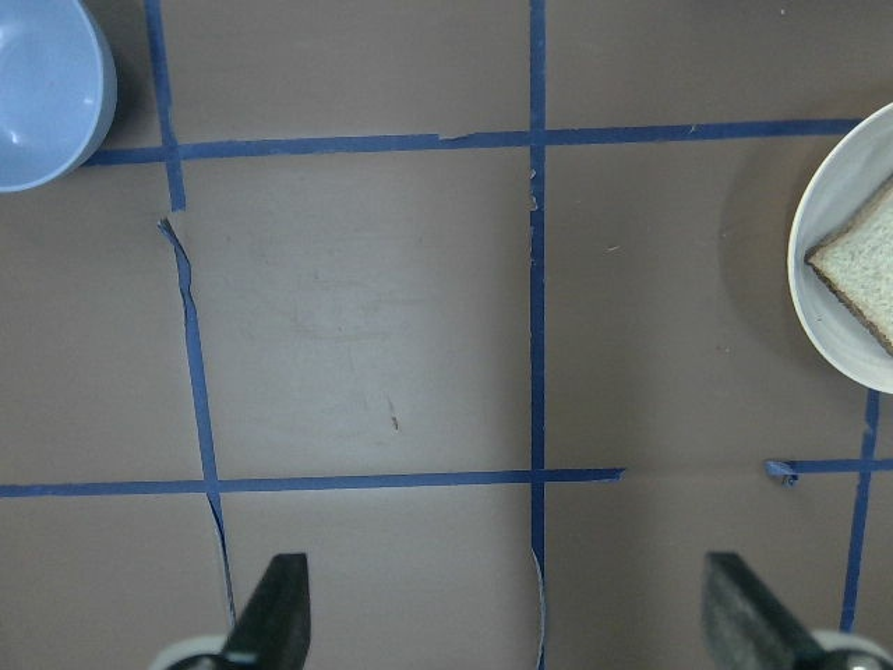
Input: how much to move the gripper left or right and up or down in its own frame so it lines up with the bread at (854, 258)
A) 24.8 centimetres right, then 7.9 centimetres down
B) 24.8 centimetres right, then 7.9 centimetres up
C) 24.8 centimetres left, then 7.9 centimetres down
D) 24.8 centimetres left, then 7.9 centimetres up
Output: B)
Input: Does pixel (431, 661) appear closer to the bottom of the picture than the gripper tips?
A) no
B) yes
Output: B)
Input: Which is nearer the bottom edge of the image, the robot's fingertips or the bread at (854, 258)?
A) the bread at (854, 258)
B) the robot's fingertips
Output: B)
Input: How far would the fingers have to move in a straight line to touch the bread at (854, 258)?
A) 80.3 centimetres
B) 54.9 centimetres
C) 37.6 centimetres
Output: C)
